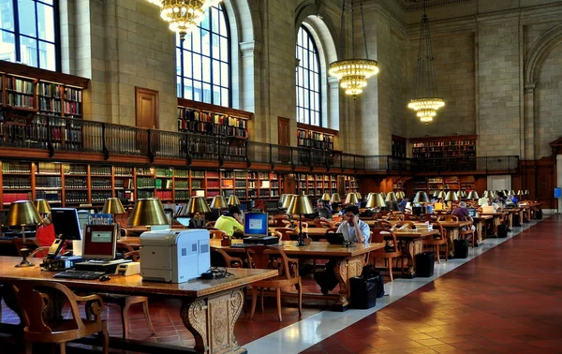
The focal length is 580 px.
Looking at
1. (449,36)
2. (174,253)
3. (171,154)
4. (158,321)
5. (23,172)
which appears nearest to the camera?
(174,253)

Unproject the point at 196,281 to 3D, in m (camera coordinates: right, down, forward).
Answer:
(-0.59, 0.73, 4.05)

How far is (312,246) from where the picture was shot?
6465 mm

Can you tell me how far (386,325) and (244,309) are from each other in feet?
5.17

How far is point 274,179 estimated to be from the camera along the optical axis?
61.5 ft

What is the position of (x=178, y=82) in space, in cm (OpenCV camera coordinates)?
(-292, -268, 1655)

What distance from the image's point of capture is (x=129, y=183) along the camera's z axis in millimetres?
12914

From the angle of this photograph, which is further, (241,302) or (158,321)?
(158,321)

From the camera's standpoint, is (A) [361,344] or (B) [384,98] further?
(B) [384,98]

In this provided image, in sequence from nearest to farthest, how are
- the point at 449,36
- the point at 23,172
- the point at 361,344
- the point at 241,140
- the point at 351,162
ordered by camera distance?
the point at 361,344 → the point at 23,172 → the point at 241,140 → the point at 351,162 → the point at 449,36

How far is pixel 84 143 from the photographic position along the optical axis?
1162 cm

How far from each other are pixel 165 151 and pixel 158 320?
329 inches

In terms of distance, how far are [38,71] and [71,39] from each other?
155 centimetres

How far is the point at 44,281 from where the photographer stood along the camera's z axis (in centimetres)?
368

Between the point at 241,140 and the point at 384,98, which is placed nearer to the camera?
the point at 241,140

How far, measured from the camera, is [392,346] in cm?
472

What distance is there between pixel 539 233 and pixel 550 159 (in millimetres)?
12286

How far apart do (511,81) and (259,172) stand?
1455cm

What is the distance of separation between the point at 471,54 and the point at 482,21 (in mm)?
1610

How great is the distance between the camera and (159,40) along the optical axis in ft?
47.6

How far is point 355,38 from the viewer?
82.6 ft

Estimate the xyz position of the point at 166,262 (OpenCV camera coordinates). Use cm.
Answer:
(-78, 59, 397)

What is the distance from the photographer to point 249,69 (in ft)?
61.5
